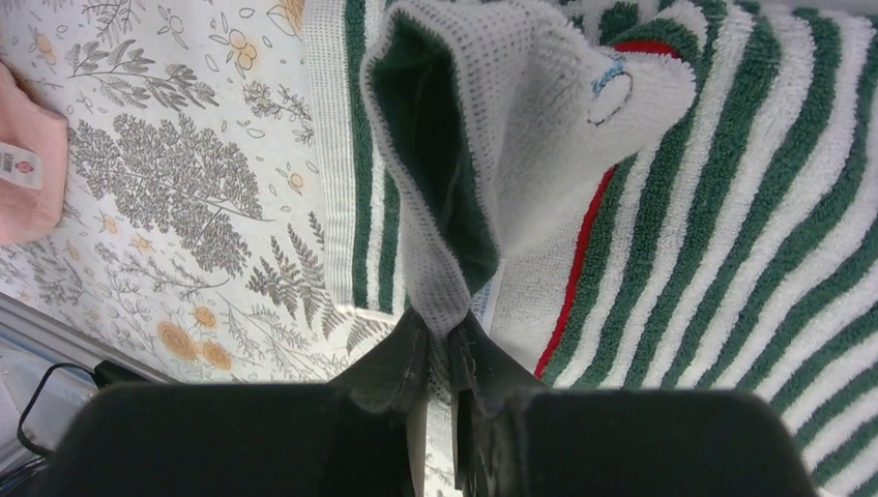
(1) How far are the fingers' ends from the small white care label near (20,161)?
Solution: 33.8 cm
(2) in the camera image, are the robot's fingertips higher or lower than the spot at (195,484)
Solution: higher
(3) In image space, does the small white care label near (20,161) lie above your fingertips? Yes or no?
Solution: yes
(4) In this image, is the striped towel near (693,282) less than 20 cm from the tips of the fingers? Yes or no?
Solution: yes
